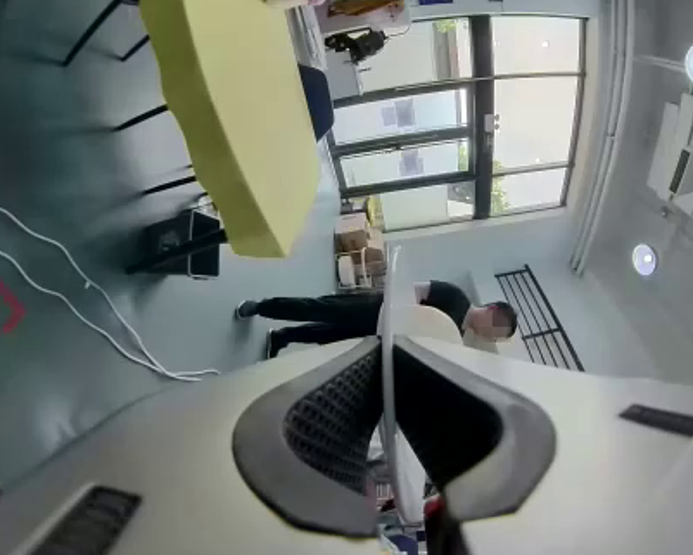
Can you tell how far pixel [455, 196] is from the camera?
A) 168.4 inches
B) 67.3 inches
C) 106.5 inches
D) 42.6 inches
A

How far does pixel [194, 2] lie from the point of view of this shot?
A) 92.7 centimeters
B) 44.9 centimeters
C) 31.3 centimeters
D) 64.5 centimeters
C

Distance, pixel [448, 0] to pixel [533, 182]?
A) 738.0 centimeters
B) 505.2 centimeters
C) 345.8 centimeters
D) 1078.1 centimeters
C

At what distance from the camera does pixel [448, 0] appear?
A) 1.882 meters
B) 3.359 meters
A

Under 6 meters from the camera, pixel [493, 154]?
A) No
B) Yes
B

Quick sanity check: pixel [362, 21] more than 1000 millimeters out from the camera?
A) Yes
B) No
A

